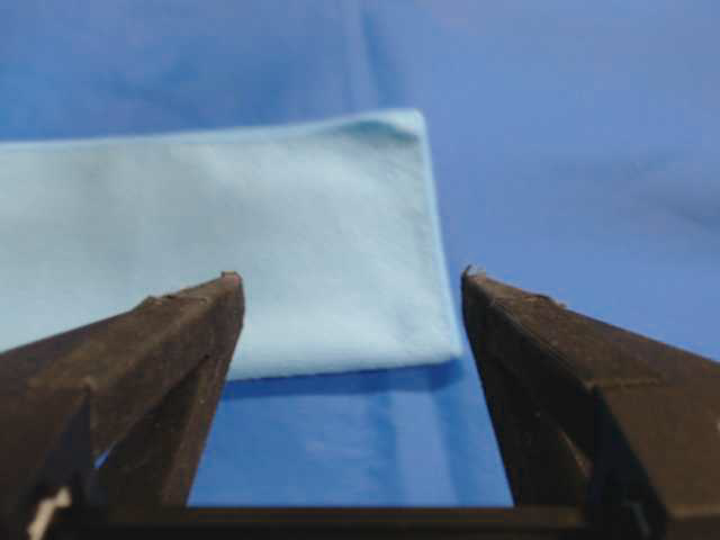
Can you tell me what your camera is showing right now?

A folded-looking piece of pale blue cloth lies on a darker blue, slightly creased surface, with the two dark jaws of my gripper reaching in from the lower corners.

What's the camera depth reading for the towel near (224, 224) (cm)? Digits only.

33.3

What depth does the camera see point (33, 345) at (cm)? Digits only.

10.9

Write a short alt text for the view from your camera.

Dark gripper jaws over a light blue cloth on a blue surface.

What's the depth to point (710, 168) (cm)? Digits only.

35.8

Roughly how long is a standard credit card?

A standard credit card is about 8.6 centimetres long.

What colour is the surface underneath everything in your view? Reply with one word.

Blue

